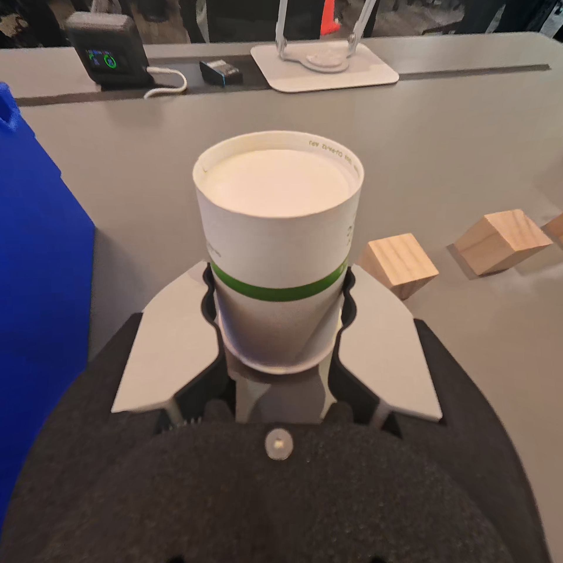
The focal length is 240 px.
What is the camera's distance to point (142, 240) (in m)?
0.21

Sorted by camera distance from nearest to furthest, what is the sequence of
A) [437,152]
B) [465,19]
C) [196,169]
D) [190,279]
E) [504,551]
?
[504,551] < [196,169] < [190,279] < [437,152] < [465,19]

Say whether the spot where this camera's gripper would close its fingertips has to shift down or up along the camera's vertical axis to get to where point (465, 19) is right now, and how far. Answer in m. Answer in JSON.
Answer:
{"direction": "up", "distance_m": 1.909}

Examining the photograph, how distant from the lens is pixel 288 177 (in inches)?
3.50

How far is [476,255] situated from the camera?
21.3 cm

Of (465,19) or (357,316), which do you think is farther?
(465,19)

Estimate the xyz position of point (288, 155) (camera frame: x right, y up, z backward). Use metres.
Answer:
(0.003, 0.053, -0.099)

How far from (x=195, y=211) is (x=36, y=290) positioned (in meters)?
0.14

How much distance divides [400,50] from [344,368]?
653 mm

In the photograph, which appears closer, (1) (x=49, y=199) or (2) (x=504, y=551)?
(2) (x=504, y=551)

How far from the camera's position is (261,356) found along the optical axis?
0.447 ft

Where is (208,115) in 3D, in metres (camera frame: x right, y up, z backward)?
(-0.097, 0.221, -0.314)

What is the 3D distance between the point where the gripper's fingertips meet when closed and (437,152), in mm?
302

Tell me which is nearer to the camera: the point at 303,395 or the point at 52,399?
the point at 52,399

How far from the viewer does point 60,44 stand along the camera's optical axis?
5.102ft

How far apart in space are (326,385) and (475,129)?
41.7cm

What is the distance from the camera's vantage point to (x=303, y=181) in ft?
0.29

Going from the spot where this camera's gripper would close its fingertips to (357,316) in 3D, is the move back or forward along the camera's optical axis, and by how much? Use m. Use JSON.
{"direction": "back", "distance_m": 0.055}

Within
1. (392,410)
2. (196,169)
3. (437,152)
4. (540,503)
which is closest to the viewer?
(392,410)

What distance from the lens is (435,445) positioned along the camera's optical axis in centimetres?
5.3

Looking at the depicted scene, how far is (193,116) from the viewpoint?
31.1 centimetres

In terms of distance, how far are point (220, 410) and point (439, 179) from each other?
33.6 cm

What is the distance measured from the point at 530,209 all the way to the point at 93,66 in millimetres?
568

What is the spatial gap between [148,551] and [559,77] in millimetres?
801

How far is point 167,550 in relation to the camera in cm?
3.7

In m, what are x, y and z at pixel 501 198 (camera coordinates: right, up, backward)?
(0.250, 0.095, -0.269)

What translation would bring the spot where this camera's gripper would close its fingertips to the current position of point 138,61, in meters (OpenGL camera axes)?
(-0.191, 0.284, -0.172)
